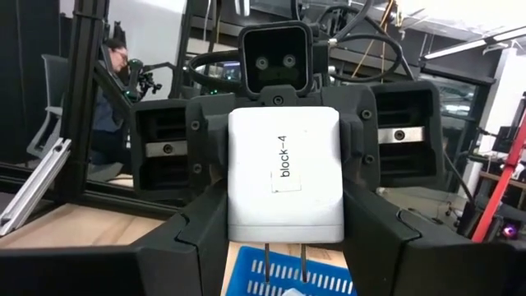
the white charger at (x=285, y=190) real width (inches) = 1.5
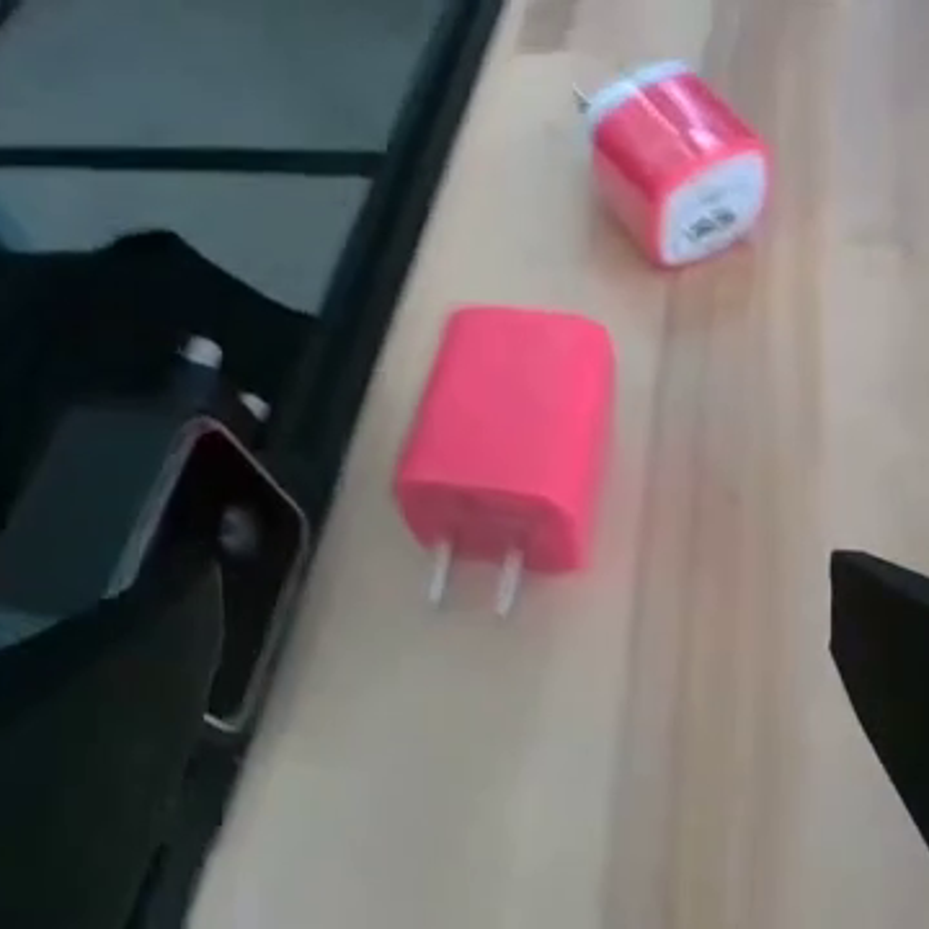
the pink charger at (x=679, y=150) real width (inches) = 1.3
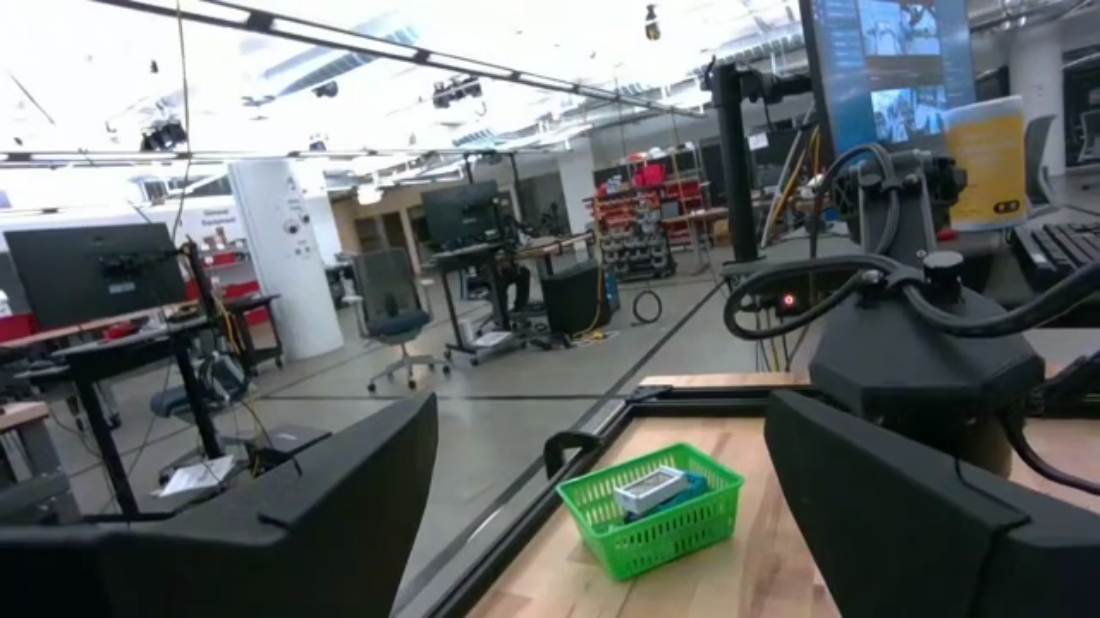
the green basket at (x=636, y=546) real width (inches) = 6.1
